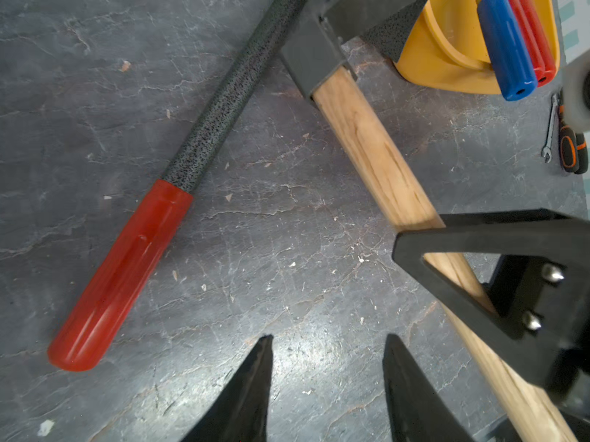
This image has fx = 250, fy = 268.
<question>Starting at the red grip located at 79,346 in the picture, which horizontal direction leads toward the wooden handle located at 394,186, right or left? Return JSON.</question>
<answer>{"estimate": "right"}</answer>
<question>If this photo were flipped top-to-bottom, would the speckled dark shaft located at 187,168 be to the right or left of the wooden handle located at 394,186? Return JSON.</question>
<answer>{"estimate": "left"}</answer>
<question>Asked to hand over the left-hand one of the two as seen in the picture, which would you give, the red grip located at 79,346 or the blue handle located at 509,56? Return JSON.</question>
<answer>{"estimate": "the red grip"}</answer>
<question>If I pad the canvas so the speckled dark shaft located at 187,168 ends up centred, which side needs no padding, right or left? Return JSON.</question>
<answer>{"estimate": "right"}</answer>
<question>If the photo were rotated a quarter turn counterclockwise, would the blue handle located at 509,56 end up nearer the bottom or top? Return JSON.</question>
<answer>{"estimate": "top"}</answer>
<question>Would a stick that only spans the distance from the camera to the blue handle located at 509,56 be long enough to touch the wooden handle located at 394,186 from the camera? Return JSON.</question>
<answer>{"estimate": "yes"}</answer>
